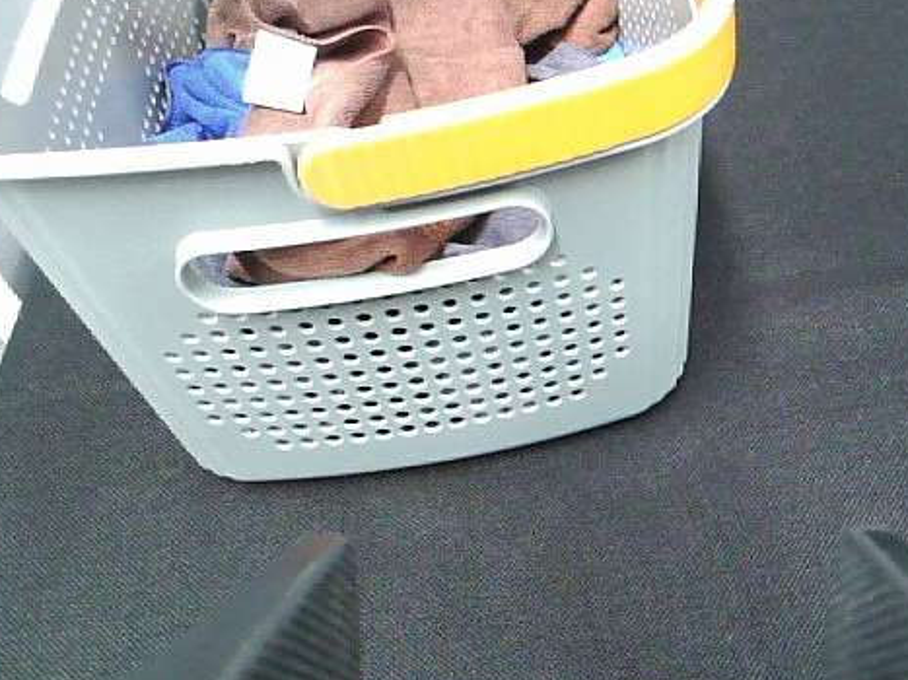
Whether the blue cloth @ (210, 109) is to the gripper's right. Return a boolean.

False

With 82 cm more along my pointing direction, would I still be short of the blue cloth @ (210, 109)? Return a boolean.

False

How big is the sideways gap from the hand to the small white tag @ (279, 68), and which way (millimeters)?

Roughly 136 mm left for the small white tag @ (279, 68).

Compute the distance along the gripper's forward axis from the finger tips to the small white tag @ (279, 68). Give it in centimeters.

About 35.4 cm.

